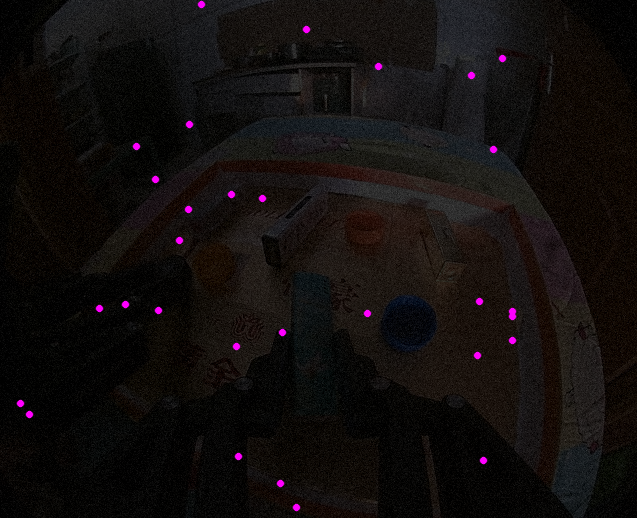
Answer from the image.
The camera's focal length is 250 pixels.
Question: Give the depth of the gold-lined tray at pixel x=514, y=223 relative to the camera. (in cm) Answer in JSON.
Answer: {"answer_cm": 15.4}

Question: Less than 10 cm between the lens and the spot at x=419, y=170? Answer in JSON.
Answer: {"answer": false}

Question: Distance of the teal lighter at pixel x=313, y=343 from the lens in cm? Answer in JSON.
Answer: {"answer_cm": 11.7}

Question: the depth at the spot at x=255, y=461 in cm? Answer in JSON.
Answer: {"answer_cm": 9.2}

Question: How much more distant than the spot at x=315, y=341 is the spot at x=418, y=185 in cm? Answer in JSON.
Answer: {"answer_cm": 6.8}

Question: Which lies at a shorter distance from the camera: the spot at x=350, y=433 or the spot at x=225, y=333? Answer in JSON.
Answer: {"answer": "spot at x=350, y=433"}

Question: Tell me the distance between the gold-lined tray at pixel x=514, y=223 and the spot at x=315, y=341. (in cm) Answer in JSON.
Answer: {"answer_cm": 18.9}

